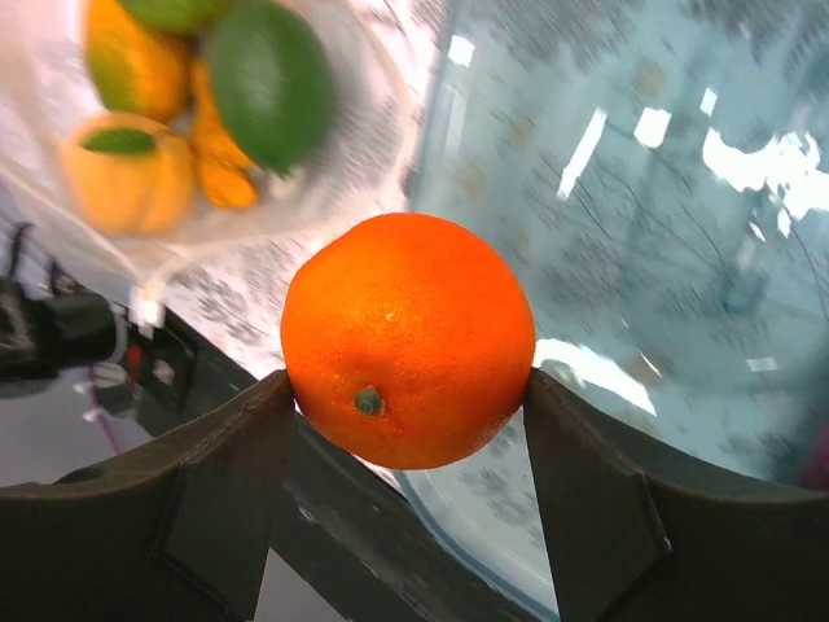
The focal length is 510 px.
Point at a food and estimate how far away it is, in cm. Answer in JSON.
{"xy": [409, 327], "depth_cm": 12.1}
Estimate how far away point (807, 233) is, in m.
0.206
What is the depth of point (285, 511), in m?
0.385
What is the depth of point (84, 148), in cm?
28.2
